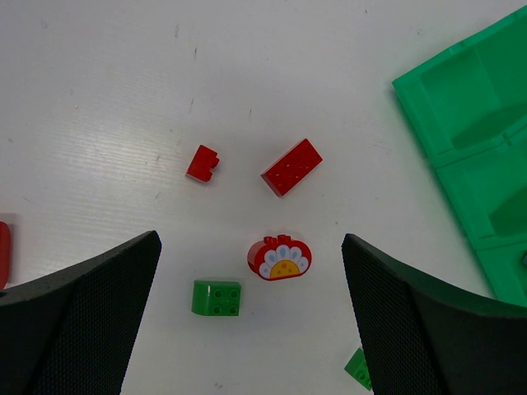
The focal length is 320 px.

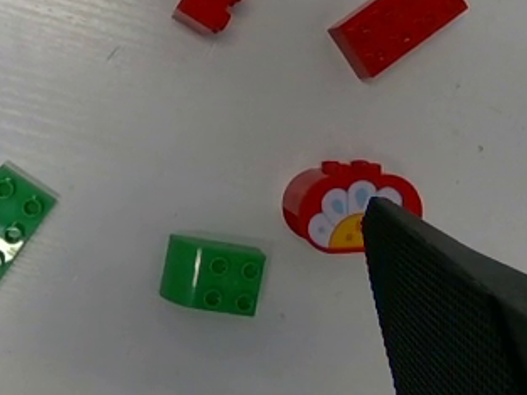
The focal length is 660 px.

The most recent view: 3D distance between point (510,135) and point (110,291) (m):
0.232
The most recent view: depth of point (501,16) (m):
0.362
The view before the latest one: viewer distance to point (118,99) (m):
0.321
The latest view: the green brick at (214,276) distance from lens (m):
0.328
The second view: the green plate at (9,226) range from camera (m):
0.314
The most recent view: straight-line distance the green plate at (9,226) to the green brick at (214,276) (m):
0.103
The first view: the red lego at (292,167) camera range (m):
0.349
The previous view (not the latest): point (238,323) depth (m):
0.351
